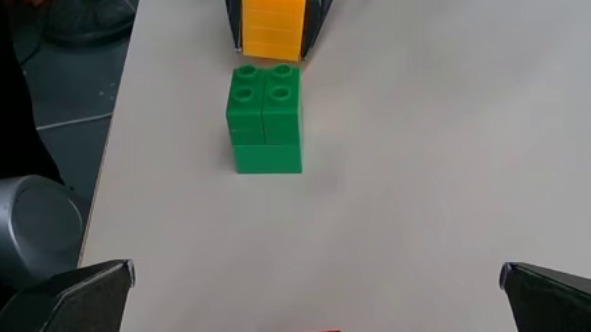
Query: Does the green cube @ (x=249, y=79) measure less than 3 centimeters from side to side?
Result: yes
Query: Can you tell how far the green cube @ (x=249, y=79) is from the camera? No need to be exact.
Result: I'd say 22 centimeters.
